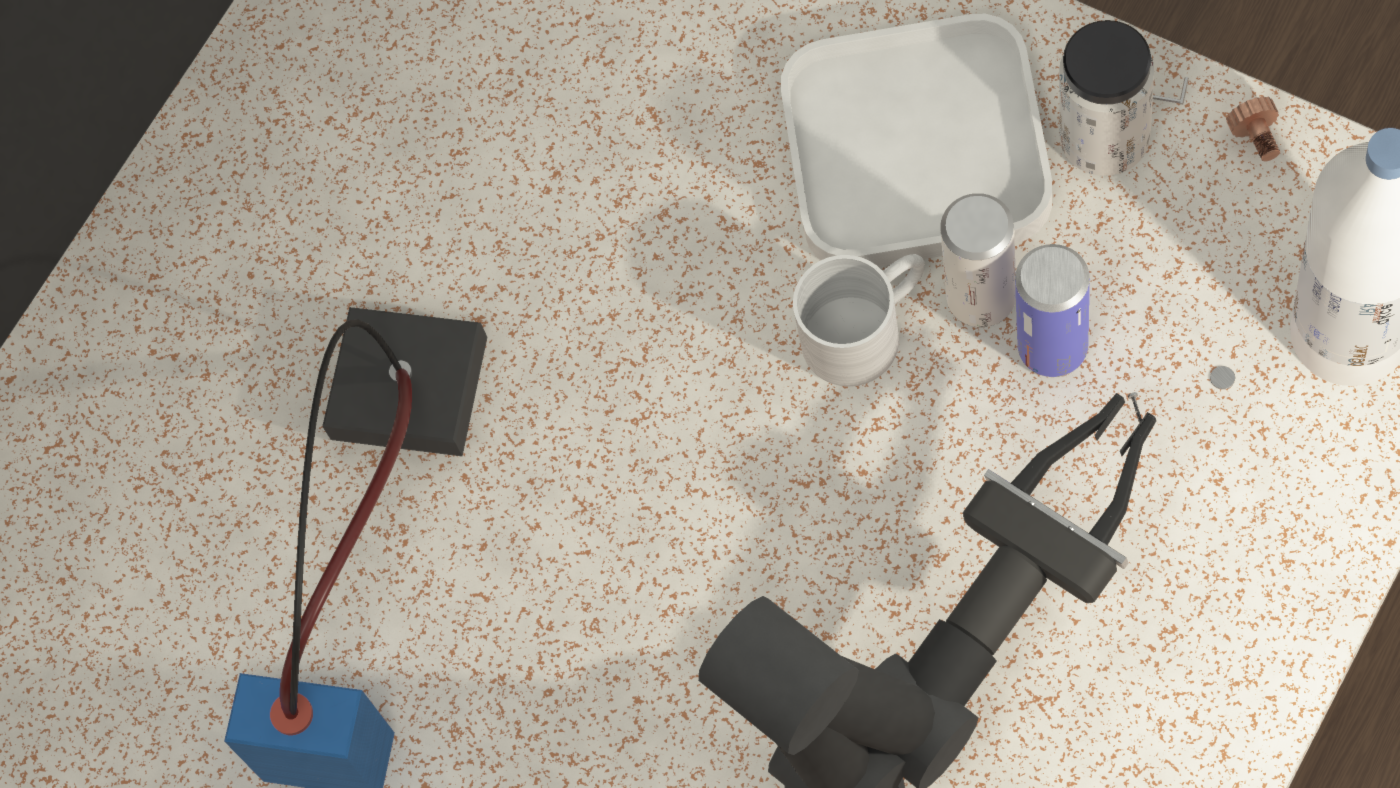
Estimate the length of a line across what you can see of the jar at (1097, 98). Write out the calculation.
Actual size: about 6.8 cm
Edge pixels: (1059, 98), (1152, 98)
Size in pixels = 1152 - 1059 = 93 px
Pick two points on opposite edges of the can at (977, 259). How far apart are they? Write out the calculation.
Actual size: about 5.1 cm
Edge pixels: (943, 262), (1014, 257)
Size in pixels = sqrt((1014 - 943)^2 + (262 - 257)^2) = 71 px
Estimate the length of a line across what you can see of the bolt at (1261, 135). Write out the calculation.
Actual size: about 4.7 cm
Edge pixels: (1245, 102), (1272, 158)
Size in pixels = sqrt((1272 - 1245)^2 + (158 - 102)^2) = 62 px
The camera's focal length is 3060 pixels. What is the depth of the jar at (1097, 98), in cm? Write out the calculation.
Depth = focal length * actual size / size in pixels = 3060 * 6.8 / 93 = 223.7 cm
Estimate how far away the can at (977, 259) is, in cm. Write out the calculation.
Depth = focal length * actual size / size in pixels = 3060 * 5.1 / 71 = 219.8 cm
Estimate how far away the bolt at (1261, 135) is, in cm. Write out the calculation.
Depth = focal length * actual size / size in pixels = 3060 * 4.7 / 62 = 232.0 cm
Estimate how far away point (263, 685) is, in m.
2.16
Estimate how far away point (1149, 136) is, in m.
2.35
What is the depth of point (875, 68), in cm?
241.1
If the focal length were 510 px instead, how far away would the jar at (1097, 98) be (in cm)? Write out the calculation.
Depth = focal length * actual size / size in pixels = 510 * 6.8 / 93 = 37.3 cm
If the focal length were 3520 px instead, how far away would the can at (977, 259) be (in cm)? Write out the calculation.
Depth = focal length * actual size / size in pixels = 3520 * 5.1 / 71 = 252.8 cm
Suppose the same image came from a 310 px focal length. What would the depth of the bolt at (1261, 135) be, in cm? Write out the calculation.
Depth = focal length * actual size / size in pixels = 310 * 4.7 / 62 = 23.5 cm
